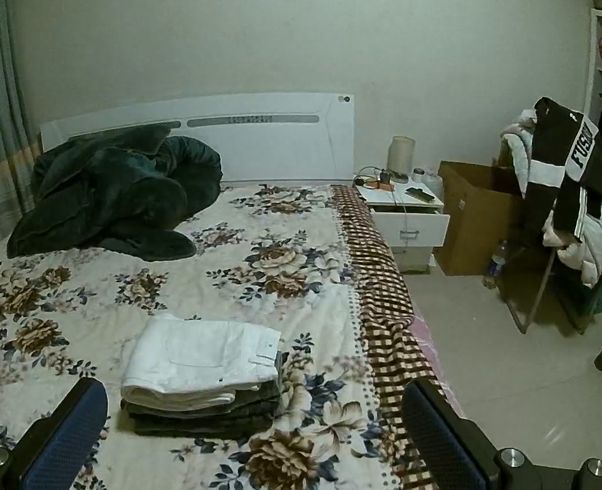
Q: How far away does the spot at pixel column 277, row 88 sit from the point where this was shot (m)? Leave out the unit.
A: 1.718
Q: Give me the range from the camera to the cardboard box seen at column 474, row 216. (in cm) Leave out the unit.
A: 179.9
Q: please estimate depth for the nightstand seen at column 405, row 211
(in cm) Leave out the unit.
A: 175.7
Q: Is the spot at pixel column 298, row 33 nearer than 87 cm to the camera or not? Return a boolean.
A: false
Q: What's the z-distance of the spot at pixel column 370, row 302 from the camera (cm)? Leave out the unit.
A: 102.1
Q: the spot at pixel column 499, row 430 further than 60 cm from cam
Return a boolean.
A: true
